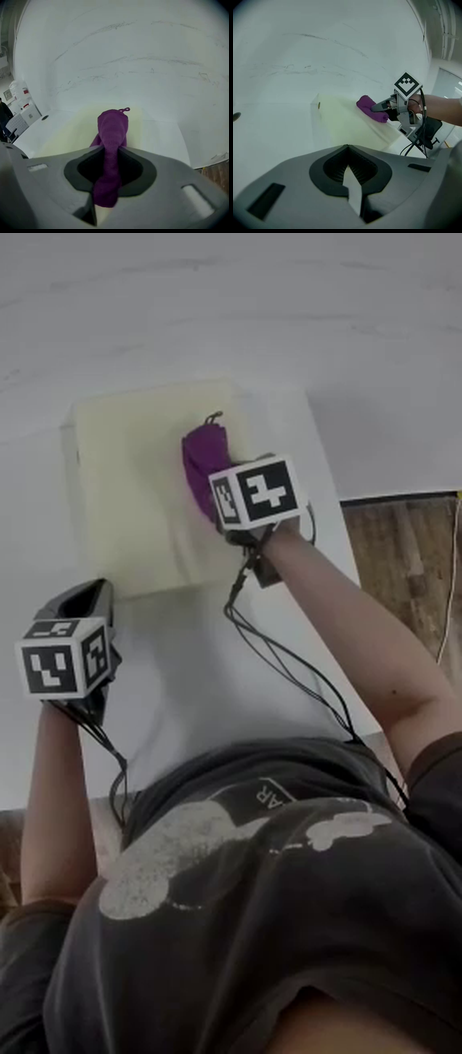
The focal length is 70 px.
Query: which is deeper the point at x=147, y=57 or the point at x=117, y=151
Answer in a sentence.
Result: The point at x=147, y=57 is more distant.
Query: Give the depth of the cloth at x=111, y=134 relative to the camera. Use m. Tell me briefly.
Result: 0.102 m from the camera.
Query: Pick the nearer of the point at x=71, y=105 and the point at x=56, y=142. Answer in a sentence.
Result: The closer one is the point at x=56, y=142.
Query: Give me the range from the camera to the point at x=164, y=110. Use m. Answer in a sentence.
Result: The depth is 0.208 m.
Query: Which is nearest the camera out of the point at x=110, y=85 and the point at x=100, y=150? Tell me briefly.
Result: the point at x=100, y=150
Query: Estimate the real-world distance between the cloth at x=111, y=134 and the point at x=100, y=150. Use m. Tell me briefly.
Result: Best guess: 0.029 m.
